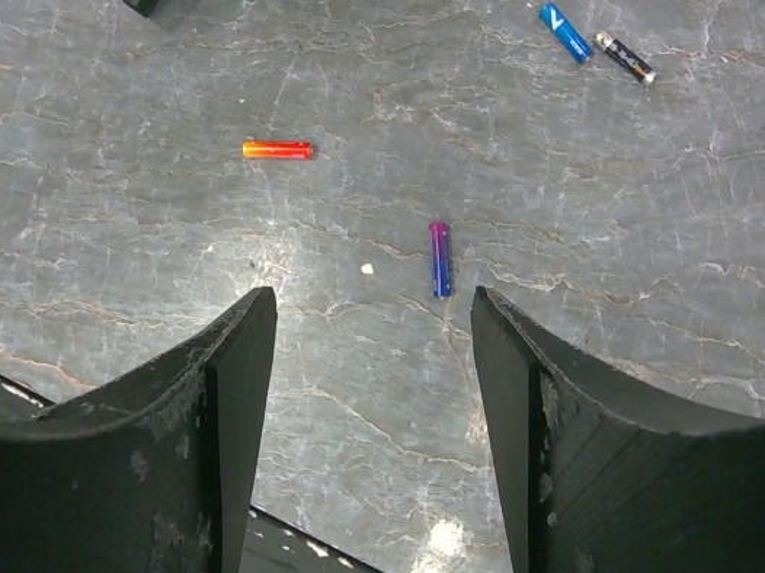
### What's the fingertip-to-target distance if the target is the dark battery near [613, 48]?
Approximately 10.5 in.

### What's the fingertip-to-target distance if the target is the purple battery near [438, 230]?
Approximately 7.2 in.

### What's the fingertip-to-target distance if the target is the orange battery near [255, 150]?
Approximately 8.8 in.

